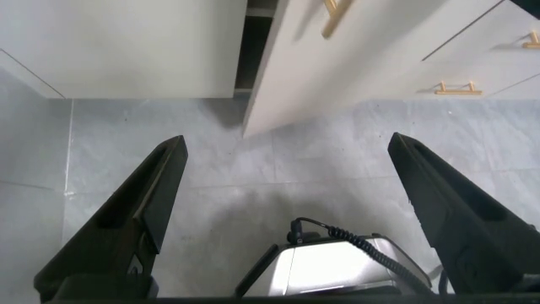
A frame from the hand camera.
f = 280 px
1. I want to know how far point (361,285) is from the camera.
54 cm
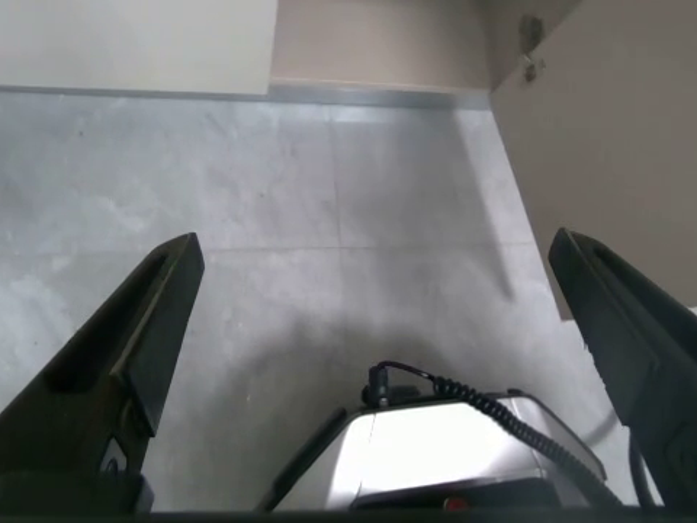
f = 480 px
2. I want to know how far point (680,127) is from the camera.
51 cm
